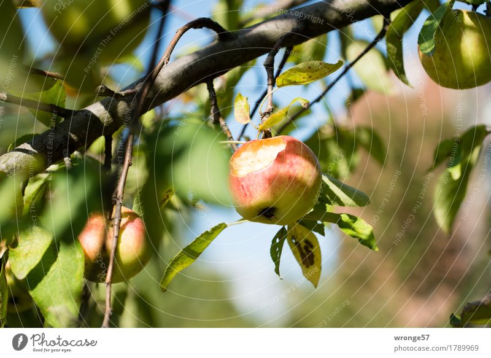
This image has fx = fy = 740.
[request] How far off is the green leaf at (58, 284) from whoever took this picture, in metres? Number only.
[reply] 0.492
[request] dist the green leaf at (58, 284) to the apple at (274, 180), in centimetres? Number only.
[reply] 16.4
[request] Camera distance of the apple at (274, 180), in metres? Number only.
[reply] 0.530
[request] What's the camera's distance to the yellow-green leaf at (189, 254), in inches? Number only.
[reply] 21.1
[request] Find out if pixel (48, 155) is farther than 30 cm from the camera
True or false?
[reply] true
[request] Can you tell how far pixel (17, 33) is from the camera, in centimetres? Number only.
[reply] 46.7
